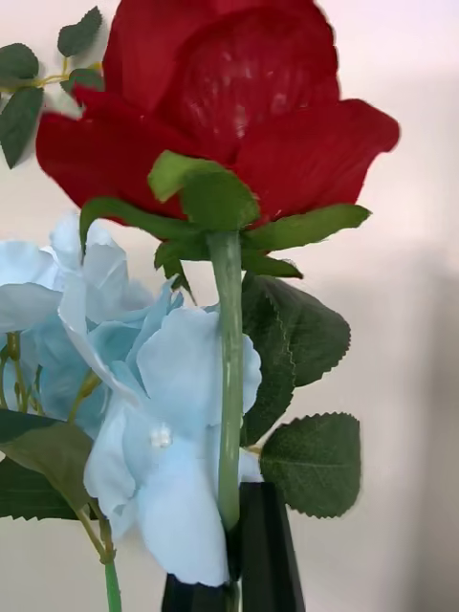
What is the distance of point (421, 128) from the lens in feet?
0.738

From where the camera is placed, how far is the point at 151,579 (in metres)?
0.202

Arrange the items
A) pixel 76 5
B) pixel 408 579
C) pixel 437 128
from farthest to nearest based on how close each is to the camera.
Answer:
pixel 76 5 → pixel 437 128 → pixel 408 579

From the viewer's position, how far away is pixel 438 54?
23.1 cm

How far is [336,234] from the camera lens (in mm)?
221

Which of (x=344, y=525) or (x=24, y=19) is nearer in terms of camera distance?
(x=344, y=525)

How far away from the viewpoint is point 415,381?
20.2 cm

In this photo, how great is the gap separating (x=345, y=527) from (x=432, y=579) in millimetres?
46

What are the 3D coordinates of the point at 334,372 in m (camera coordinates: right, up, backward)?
(0.061, -0.036, -0.208)

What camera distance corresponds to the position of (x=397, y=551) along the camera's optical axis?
0.190m

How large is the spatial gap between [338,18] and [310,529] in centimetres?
31.2

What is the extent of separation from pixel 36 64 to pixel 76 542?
0.312 m

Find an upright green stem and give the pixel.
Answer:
(227, 382)

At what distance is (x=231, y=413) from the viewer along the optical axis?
0.089 m

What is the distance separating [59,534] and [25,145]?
0.812 feet

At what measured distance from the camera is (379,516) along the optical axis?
19.3 centimetres

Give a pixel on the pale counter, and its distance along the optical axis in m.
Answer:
[403,335], 0.207 m

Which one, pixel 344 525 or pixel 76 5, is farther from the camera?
pixel 76 5

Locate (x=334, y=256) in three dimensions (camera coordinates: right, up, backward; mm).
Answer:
(64, 29, -219)
